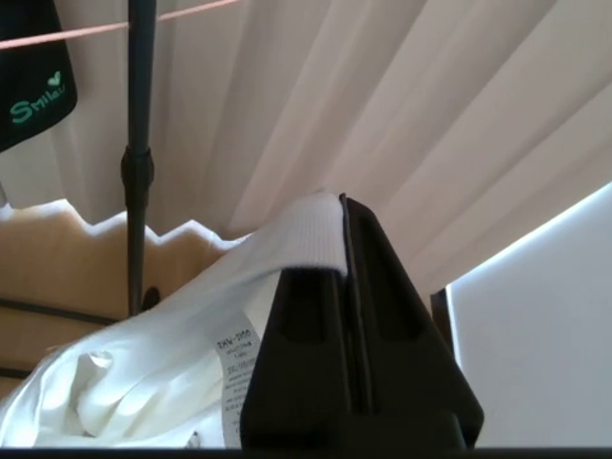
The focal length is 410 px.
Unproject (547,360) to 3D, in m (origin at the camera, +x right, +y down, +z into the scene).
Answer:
(0.628, 0.340, 1.069)

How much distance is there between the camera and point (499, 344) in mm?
1231

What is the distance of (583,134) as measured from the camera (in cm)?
88.1

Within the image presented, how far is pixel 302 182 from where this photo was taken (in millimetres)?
1115

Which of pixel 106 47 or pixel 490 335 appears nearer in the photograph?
pixel 106 47

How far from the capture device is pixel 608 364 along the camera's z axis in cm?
92.3

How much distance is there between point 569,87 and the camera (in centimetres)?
78.4

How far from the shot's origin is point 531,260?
3.915 feet

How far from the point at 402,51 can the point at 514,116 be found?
289 millimetres

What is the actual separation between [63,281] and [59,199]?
259 millimetres

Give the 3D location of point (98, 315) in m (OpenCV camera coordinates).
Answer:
(-0.579, 0.241, 1.149)

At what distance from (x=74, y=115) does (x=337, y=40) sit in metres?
0.60

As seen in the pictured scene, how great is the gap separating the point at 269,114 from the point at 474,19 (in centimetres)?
43.7

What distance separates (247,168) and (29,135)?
1.649 feet

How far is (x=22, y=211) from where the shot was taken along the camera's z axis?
1218 mm

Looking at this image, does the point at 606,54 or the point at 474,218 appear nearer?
the point at 606,54

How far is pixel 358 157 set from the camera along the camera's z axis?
993 millimetres

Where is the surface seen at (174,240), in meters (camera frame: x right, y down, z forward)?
(-0.427, 0.035, 1.341)

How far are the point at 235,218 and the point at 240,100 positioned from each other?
0.42m

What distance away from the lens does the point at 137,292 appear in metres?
0.73

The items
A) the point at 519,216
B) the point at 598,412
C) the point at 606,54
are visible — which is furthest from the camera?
the point at 519,216

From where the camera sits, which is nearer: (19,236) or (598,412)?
(598,412)

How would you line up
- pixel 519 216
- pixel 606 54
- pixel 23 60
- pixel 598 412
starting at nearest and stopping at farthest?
1. pixel 23 60
2. pixel 606 54
3. pixel 598 412
4. pixel 519 216
